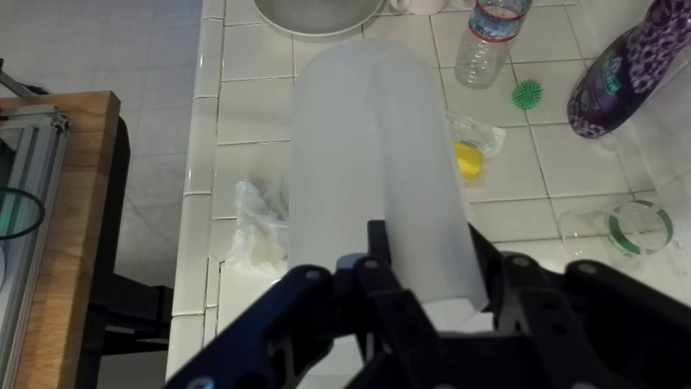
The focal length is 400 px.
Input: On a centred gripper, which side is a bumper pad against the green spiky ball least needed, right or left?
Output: Left
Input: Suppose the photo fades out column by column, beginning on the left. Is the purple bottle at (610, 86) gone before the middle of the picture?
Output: No
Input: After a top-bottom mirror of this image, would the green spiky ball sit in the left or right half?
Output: Right
